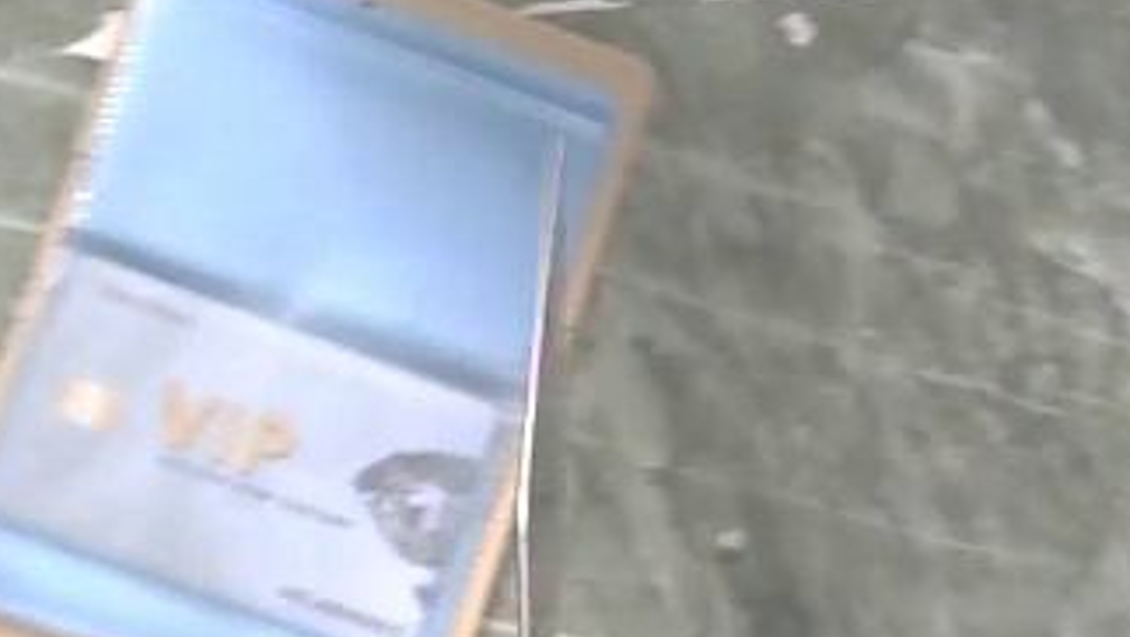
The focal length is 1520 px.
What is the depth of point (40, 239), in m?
0.30
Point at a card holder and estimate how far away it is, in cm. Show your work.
Pixel: (232, 505)
Edge pixels: (25, 305), (509, 480)
Apparent size = sqrt((509 - 25)^2 + (480 - 305)^2) = 515 px
Real size: about 9.9 cm
Depth = focal length * real size / apparent size = 1520 * 9.9 / 515 = 29.2 cm
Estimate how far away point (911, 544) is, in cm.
32.4
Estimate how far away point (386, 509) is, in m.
0.30
